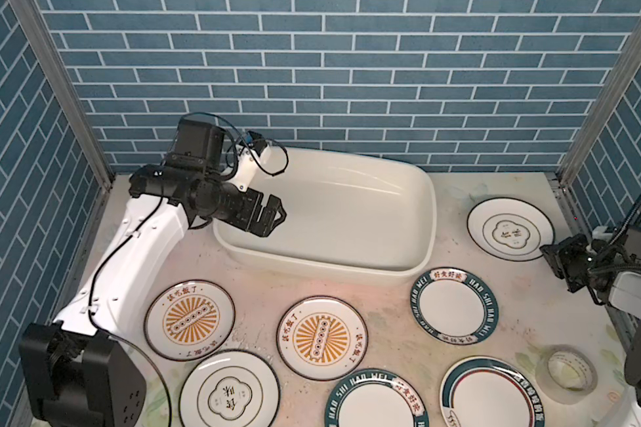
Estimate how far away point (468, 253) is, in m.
1.088
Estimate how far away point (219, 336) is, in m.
0.944
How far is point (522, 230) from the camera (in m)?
1.046
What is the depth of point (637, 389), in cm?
53.5
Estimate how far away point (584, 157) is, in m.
1.205
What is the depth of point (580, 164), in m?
1.224
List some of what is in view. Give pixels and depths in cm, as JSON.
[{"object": "white plate black clover outline", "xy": [229, 400], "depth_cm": 86.8}, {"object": "large plate green lettered rim", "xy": [377, 422], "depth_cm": 84.3}]
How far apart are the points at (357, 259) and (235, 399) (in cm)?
38.5
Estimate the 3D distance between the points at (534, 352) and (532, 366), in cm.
3.2
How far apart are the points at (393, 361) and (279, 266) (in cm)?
29.1
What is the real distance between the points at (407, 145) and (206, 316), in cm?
63.3
